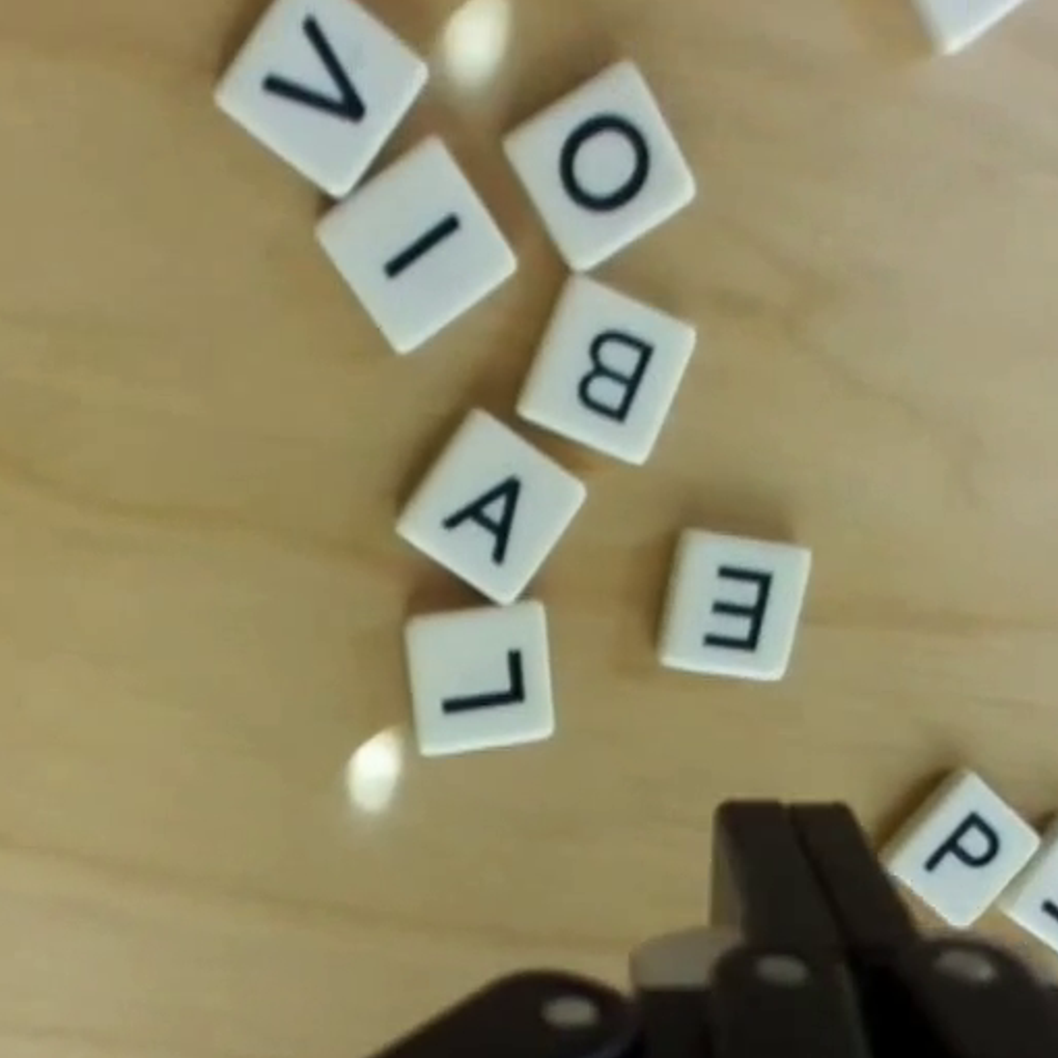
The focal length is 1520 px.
How wide must the gripper open to fit around the small white tile @ (600, 162)? Measure in cm.
=> 2 centimeters.
Find the distance between the small white tile @ (600, 162) and the camera. Measure in cm.
=> 19 centimeters.
